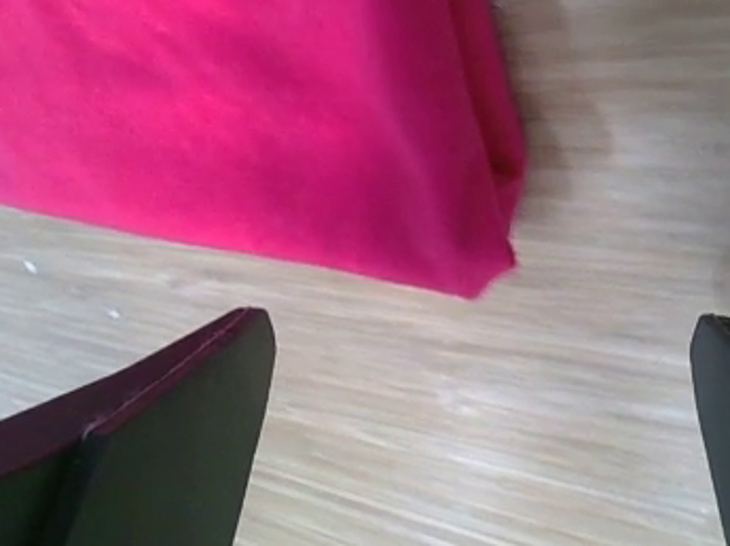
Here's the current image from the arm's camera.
Operator: Farther one, the point at 314,432 or the point at 180,525?
A. the point at 180,525
B. the point at 314,432
Robot: B
Operator: Estimate how far from the lens the point at 81,288 is.
A. 12.7 inches
B. 8.5 inches
Robot: A
Operator: Okay, the point at 293,489 versus the point at 506,377: which one's closer to the camera?
A. the point at 506,377
B. the point at 293,489
Robot: A
Operator: Give me the difference in range between the point at 79,282 and the point at 673,191, the first being farther.
A. 7.1 inches
B. 14.1 inches
Robot: A
